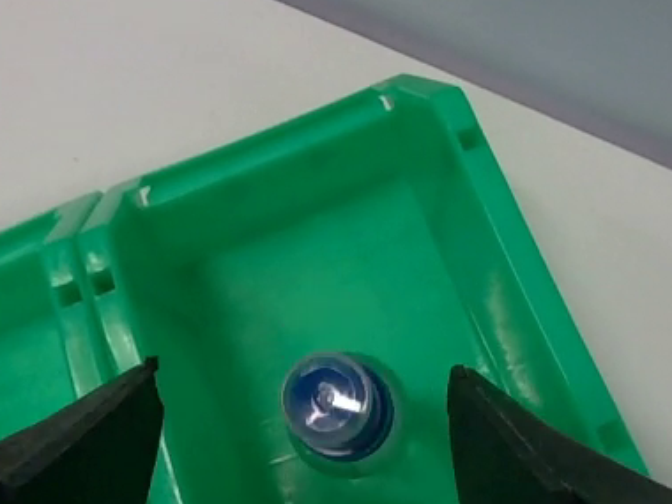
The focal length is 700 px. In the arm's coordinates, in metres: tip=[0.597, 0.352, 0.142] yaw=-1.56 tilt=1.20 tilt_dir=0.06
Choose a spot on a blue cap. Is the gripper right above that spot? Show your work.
Blue cap: pixel (335, 400)
Where the gripper would land: (346, 444)
Offset right in the image ≈ 0.007 m
Offset up in the image ≈ -0.003 m
Image right, in the arm's axes = (cos(yaw), sin(yaw)) = (cos(-1.56), sin(-1.56)) = (0.011, -1.000)
Image up, in the arm's axes = (-sin(yaw), cos(yaw)) = (1.000, 0.011)
Move = offset right * image right + offset up * image up = 0.007 * (0.011, -1.000) + (-0.003) * (1.000, 0.011) = (-0.003, -0.007) m
New position = tip + move = (0.597, 0.352) + (-0.003, -0.007) = (0.594, 0.345) m
Distance to move = sqrt((-0.003)^2 + (-0.007)^2) = 0.008 m
Lined up (within 0.02 m)? 0.008 < 0.02, so yes
